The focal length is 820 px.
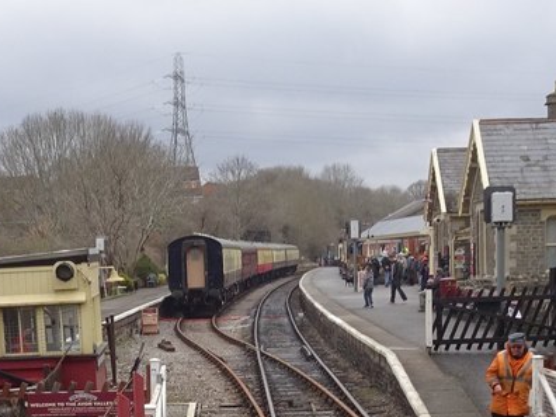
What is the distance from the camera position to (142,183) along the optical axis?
49.2 m

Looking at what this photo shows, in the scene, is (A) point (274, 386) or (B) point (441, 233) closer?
(A) point (274, 386)

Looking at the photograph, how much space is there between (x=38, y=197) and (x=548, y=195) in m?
35.7

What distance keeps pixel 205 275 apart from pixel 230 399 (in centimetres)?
1800

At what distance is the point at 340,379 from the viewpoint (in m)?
16.2

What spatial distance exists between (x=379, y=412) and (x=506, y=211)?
5890mm

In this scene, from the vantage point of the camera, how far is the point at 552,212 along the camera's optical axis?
73.7 ft

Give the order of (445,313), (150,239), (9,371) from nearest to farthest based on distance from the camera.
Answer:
(9,371)
(445,313)
(150,239)

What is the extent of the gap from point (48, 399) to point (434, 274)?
27.2 meters

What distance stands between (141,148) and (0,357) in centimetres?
4202

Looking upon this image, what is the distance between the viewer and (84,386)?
10.8 metres

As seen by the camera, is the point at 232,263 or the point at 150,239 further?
the point at 150,239

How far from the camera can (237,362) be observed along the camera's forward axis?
751 inches

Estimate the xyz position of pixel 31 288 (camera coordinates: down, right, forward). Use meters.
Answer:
(1.06, -3.24, 10.71)

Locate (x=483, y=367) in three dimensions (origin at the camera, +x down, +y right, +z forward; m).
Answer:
(2.70, 3.50, 13.83)

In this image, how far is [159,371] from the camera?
891cm

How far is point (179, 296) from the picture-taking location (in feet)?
105

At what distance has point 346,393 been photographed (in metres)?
13.8

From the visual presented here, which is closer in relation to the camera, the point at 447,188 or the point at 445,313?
the point at 445,313

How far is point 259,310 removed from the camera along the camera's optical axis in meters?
33.1

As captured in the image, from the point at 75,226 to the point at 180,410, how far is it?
35208mm

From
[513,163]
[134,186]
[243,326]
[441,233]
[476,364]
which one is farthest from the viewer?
[134,186]

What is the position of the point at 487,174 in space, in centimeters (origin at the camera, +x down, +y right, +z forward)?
(-93, 585, 2291)
